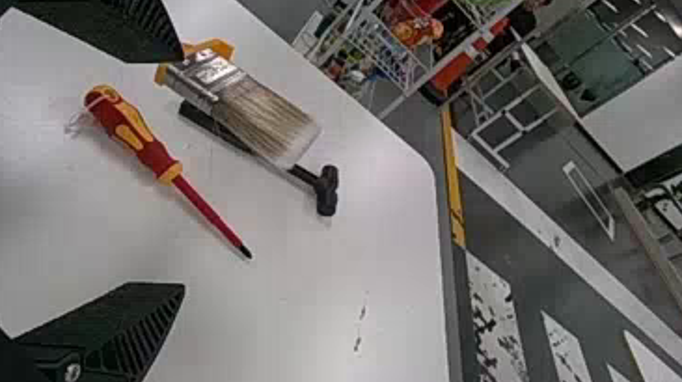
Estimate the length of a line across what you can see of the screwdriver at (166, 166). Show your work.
True size: about 18.3 cm
Edges: (91, 91), (242, 242)
Size in pixels = sqrt((242 - 91)^2 + (242 - 91)^2) = 214 px
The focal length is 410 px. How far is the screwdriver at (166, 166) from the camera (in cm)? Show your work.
Distance from the camera = focal length * true size / size in pixels = 410 * 18.3 / 214 = 35.1 cm
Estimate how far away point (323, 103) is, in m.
0.63
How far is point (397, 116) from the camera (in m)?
2.73
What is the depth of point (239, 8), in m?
0.63
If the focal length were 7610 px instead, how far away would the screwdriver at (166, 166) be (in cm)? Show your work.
Distance from the camera = focal length * true size / size in pixels = 7610 * 18.3 / 214 = 650.8 cm
